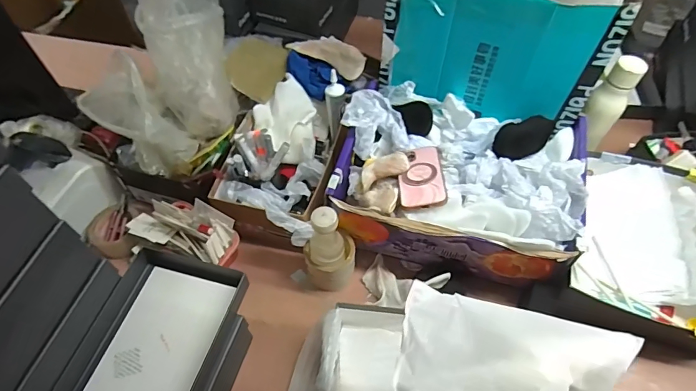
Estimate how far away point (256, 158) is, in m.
0.75
